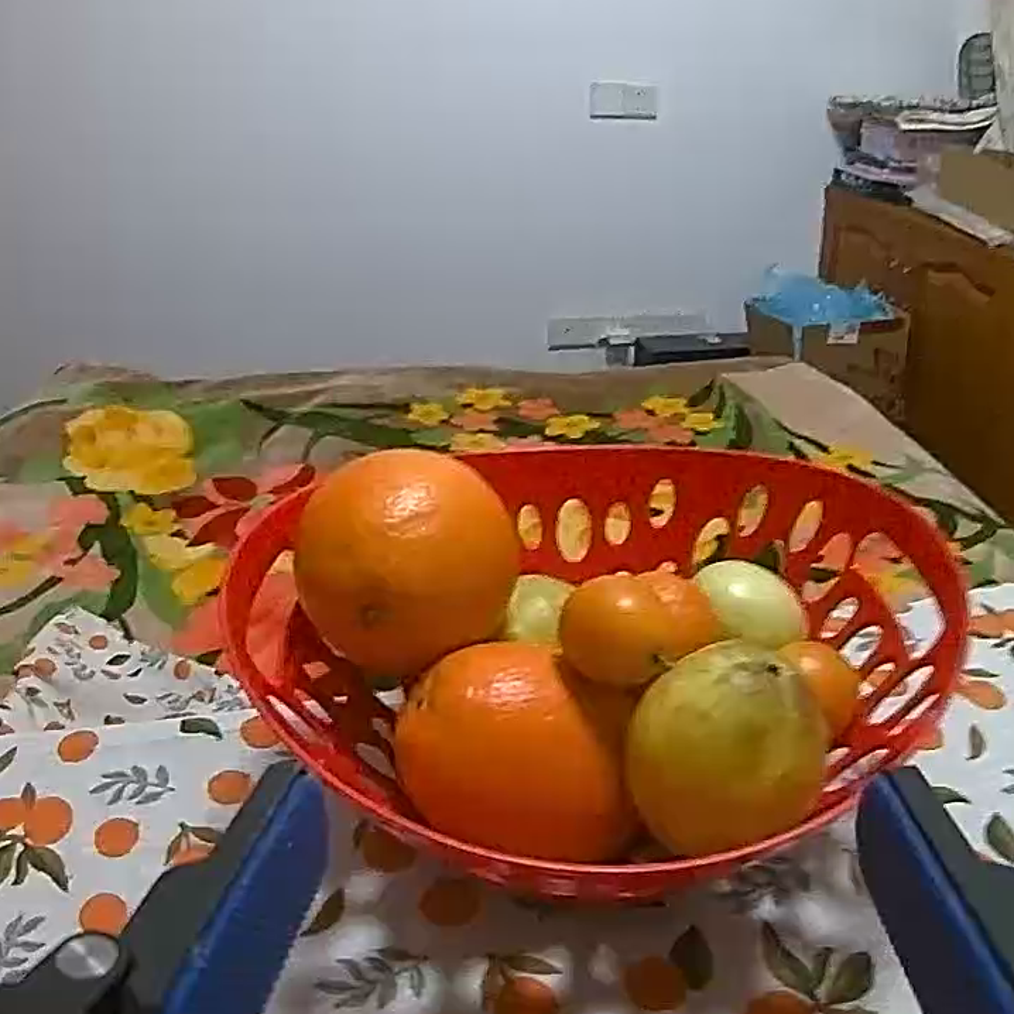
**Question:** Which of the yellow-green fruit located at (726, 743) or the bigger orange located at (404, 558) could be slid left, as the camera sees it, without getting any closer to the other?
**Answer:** The bigger orange.

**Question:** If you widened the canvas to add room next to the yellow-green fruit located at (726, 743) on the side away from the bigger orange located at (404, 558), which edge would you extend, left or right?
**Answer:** Right.

